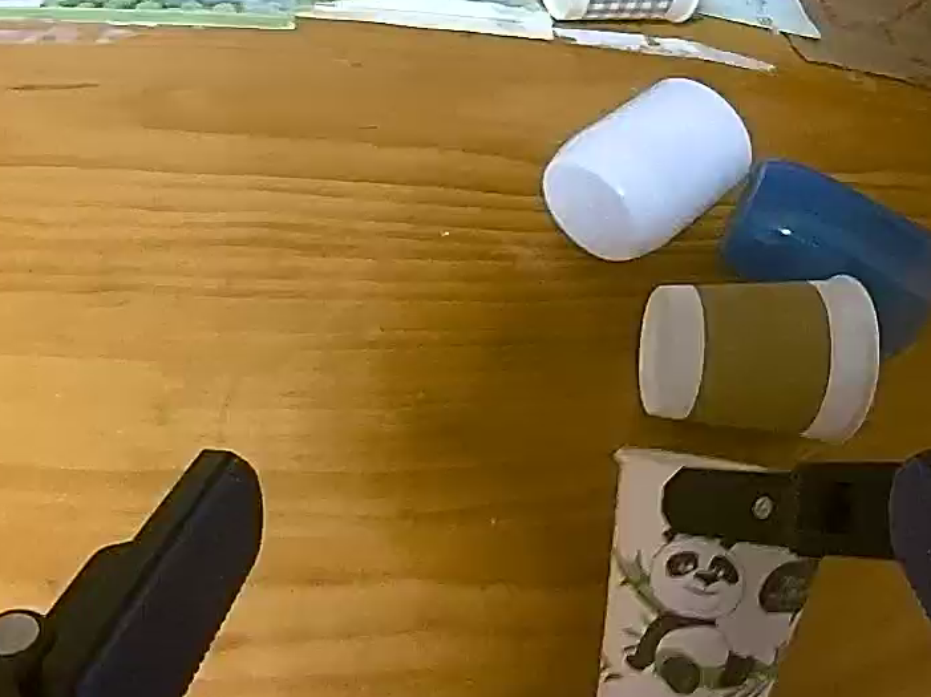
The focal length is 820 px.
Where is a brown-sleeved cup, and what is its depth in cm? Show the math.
Position in the image: (760, 361)
Opposite edges: (760, 282), (760, 436)
Apparent span = 436 − 282 = 154 px
Real span ≈ 5.9 cm
Distance = focal length × real span ÷ apparent span = 820 × 5.9 ÷ 154 = 31.4 cm
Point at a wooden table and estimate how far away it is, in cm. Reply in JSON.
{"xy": [36, 302], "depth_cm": 27.1}
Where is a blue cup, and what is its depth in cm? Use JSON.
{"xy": [833, 242], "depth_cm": 34.8}
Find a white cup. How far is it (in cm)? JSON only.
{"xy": [647, 169], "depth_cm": 34.5}
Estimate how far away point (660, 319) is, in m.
0.31
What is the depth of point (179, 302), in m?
0.29
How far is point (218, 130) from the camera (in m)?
0.35
